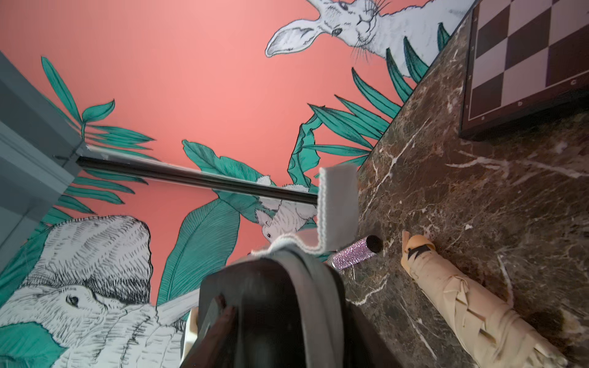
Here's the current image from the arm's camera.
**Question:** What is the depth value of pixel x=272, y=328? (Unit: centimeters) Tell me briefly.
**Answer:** The distance from the camera to pixel x=272, y=328 is 7.1 cm.

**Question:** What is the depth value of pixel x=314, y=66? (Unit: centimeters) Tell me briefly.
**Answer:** The distance from the camera to pixel x=314, y=66 is 41.9 cm.

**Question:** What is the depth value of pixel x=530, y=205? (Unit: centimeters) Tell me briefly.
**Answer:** The distance from the camera to pixel x=530, y=205 is 18.4 cm.

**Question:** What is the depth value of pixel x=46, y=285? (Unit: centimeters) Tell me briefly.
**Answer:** The distance from the camera to pixel x=46, y=285 is 54.5 cm.

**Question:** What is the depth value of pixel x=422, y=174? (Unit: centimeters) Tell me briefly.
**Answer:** The distance from the camera to pixel x=422, y=174 is 32.8 cm.

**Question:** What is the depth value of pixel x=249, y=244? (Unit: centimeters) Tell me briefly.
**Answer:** The distance from the camera to pixel x=249, y=244 is 68.3 cm.

